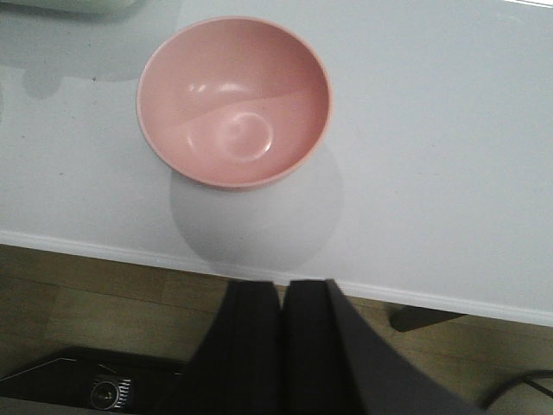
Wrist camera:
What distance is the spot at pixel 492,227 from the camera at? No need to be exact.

about 13 inches

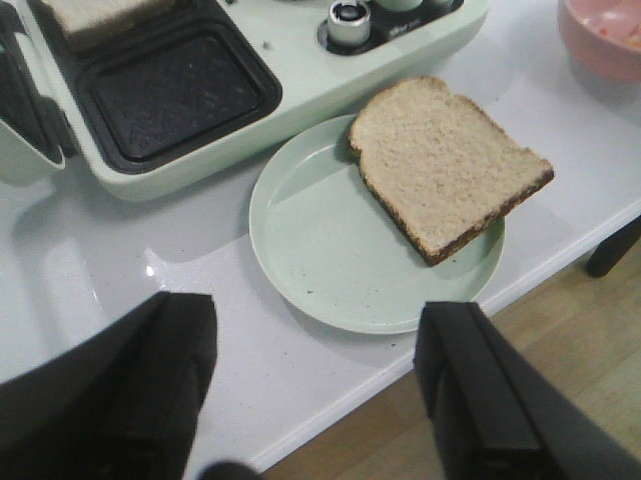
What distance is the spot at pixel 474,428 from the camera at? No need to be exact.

about 3 inches

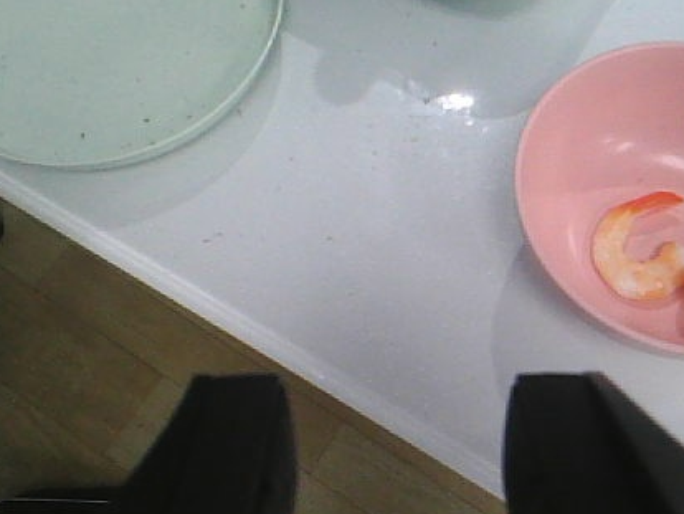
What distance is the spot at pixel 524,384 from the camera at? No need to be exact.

about 4 inches

